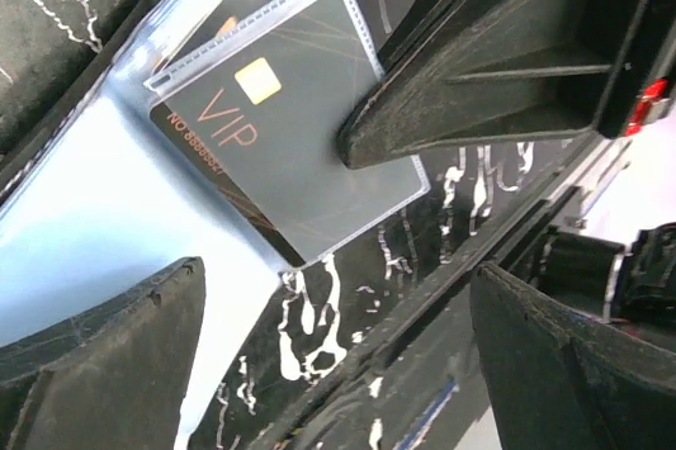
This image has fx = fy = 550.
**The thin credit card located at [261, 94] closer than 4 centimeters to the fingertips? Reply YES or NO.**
NO.

